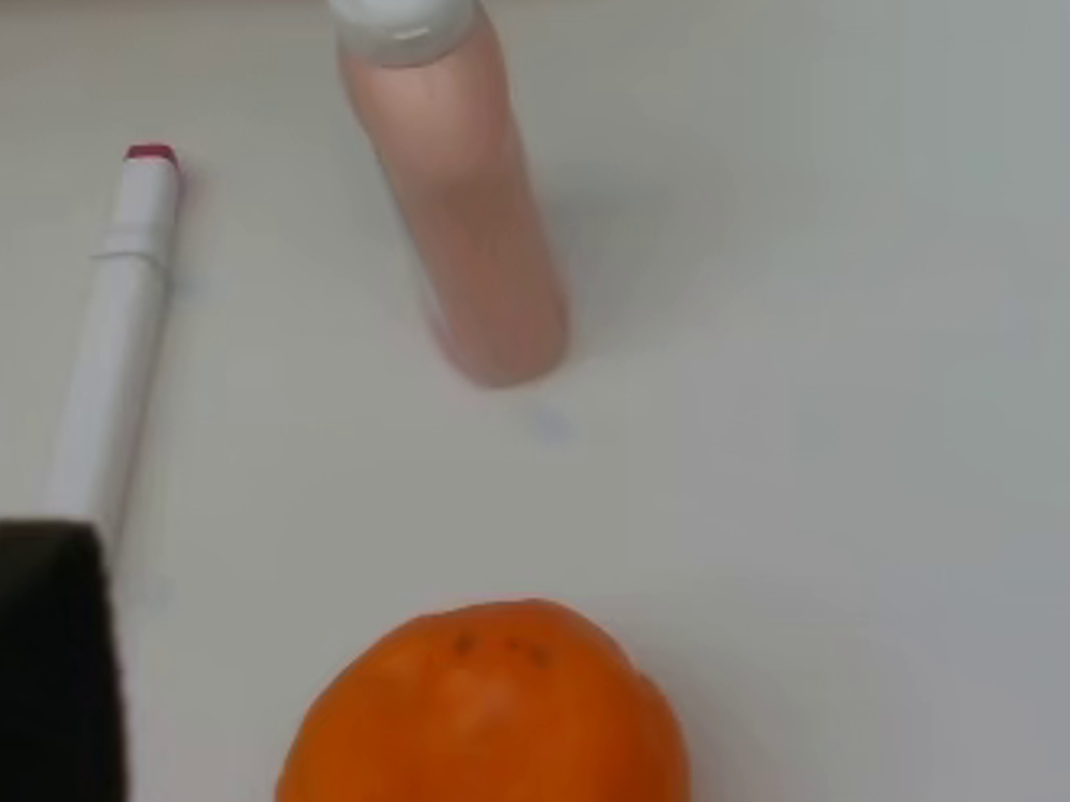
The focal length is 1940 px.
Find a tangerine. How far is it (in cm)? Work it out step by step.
Position in the image: (489, 748)
Opposite edges: (295, 738), (683, 738)
Size in the image = 683 − 295 = 388 px
Actual size ≈ 6.9 cm
Distance = focal length × actual size / size in the image = 1940 × 6.9 / 388 = 34.5 cm
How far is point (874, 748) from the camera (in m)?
0.39
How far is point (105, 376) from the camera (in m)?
0.45
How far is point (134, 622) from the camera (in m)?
0.42
